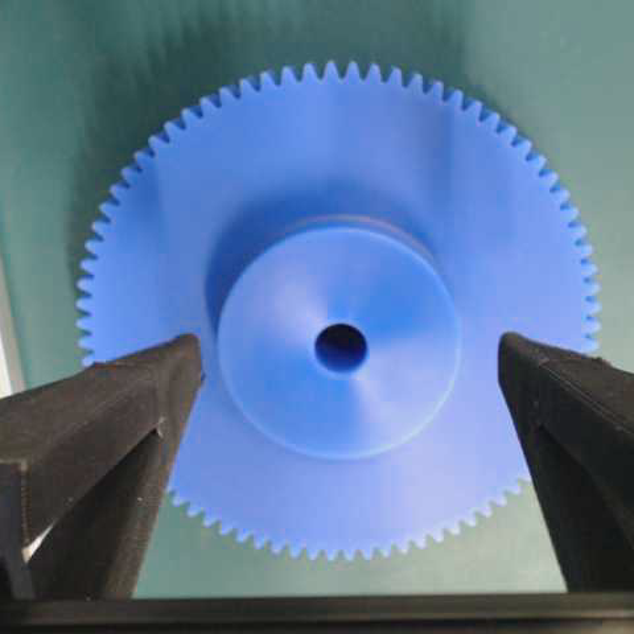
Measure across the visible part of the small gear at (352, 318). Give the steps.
Real span: about 12.2 cm
Edge pixels: (208, 96), (477, 512)
Span in pixels = sqrt((477 - 208)^2 + (512 - 96)^2) = 495 px
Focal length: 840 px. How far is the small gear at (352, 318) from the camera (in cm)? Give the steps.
Depth = focal length * real span / span in pixels = 840 * 12.2 / 495 = 20.7 cm
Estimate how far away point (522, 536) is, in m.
0.235
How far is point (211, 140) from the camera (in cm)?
18.8
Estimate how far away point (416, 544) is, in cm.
23.4
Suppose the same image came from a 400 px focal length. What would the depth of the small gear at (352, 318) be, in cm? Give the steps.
Depth = focal length * real span / span in pixels = 400 * 12.2 / 495 = 9.9 cm
